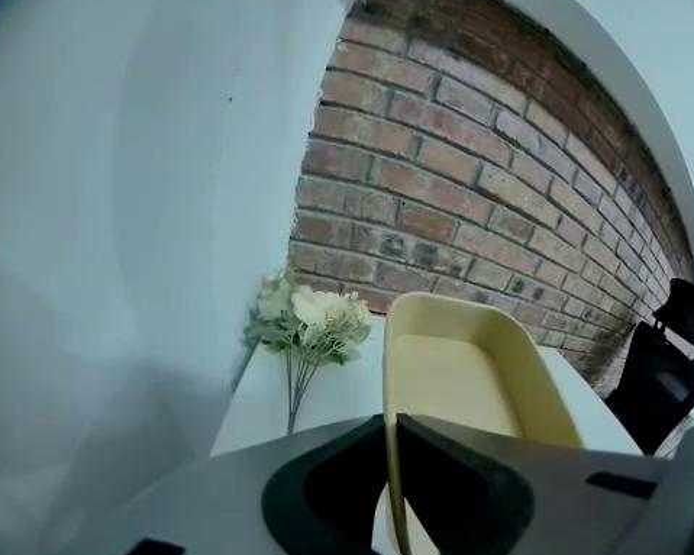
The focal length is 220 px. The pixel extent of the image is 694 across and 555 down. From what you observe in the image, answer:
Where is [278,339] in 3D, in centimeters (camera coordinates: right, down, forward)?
(-9.5, 8.3, 29.1)

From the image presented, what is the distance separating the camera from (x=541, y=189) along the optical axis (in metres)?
0.336

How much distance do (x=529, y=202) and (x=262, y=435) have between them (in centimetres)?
57.9

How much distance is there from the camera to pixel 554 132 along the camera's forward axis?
0.949 ft

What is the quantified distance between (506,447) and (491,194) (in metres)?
0.432

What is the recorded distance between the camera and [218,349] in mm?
250

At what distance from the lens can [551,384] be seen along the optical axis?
100 millimetres

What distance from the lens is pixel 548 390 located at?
100mm

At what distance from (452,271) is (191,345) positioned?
0.448 metres

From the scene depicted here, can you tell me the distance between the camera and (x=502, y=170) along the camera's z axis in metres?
0.333

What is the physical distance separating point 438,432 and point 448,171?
396 millimetres

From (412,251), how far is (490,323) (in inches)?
10.47

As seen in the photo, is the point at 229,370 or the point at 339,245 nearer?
the point at 229,370

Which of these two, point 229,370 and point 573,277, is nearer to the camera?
point 229,370

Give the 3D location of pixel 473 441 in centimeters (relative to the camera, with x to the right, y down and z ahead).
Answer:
(4.5, 6.0, 5.8)

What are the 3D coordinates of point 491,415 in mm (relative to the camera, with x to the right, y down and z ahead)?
(102, 98, 116)

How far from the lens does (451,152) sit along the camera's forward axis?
1.090 ft

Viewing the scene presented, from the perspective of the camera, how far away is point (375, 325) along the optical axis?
416mm

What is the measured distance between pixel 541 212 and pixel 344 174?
1.337 feet

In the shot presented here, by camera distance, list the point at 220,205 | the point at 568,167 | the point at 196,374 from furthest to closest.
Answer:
the point at 568,167
the point at 196,374
the point at 220,205

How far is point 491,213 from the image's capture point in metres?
0.364

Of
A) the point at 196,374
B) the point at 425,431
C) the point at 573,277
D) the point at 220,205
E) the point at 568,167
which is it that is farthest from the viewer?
the point at 573,277

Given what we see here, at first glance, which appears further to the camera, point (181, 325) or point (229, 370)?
point (229, 370)
